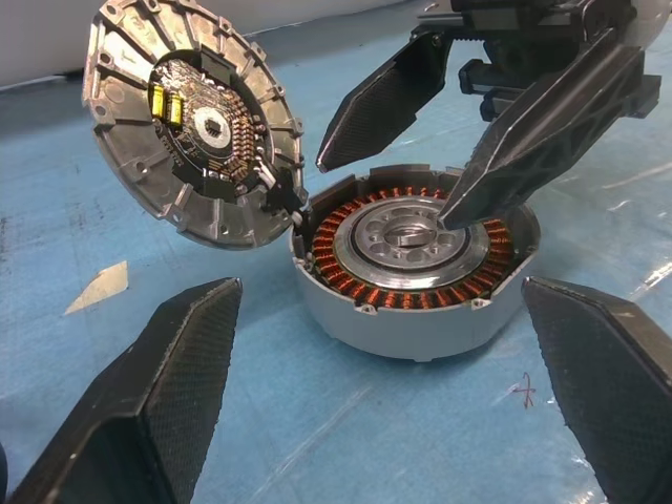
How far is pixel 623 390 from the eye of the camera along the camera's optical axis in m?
0.066

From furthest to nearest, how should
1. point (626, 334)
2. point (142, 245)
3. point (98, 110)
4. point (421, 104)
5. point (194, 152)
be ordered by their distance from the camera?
point (142, 245), point (421, 104), point (194, 152), point (98, 110), point (626, 334)

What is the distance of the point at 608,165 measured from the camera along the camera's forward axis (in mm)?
240

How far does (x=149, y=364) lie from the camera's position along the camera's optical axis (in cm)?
6.5

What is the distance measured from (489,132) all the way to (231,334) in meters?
0.092

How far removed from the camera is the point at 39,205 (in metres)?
0.275

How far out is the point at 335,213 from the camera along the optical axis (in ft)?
0.598

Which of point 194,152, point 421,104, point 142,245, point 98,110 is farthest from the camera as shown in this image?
point 142,245

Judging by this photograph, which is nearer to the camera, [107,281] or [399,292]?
[399,292]

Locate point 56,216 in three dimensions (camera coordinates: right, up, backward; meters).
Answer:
(-0.177, 0.026, -0.260)

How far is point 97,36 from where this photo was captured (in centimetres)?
11.8

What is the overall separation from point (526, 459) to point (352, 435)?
2.02 inches

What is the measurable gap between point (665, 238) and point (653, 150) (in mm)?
95

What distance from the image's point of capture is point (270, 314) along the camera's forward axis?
0.174m

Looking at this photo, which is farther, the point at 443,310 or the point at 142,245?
the point at 142,245

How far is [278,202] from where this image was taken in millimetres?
161

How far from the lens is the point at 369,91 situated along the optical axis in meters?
0.168

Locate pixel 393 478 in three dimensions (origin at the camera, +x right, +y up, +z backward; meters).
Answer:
(0.017, -0.064, -0.118)

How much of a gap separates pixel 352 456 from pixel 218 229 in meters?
0.083

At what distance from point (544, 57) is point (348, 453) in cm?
14.6

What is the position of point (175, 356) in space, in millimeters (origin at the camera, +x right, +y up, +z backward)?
(-26, -17, -68)

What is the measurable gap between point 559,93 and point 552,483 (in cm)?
11.0

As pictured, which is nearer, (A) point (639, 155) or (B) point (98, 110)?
(B) point (98, 110)
